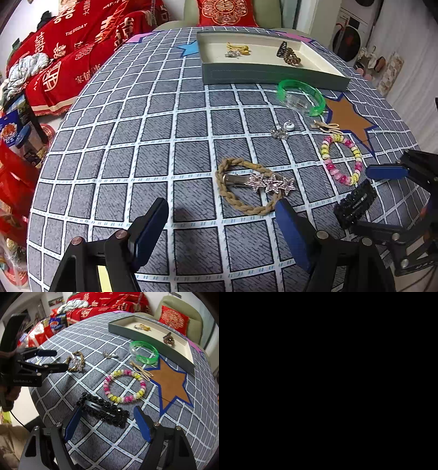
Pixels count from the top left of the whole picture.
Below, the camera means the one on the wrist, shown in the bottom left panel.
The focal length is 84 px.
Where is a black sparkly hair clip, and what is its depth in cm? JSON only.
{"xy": [104, 409], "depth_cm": 12.0}
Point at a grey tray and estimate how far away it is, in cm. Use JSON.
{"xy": [150, 339], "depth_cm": 17.2}
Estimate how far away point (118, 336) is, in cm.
22.6
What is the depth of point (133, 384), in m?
0.14
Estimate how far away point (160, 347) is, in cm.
17.1
